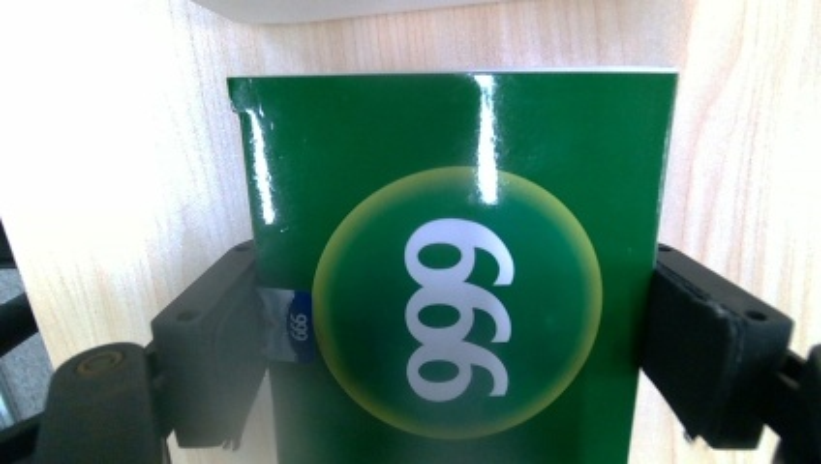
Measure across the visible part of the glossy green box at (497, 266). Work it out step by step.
Actual size ≈ 7.2 cm
Edges: (259, 268), (650, 266)
Apparent size = sqrt((650 - 259)^2 + (268 - 266)^2) = 391 px
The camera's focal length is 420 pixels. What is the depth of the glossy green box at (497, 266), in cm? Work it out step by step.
Depth = focal length * actual size / apparent size = 420 * 7.2 / 391 = 7.7 cm
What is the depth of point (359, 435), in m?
0.085
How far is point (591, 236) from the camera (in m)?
0.074
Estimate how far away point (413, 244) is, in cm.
7.5
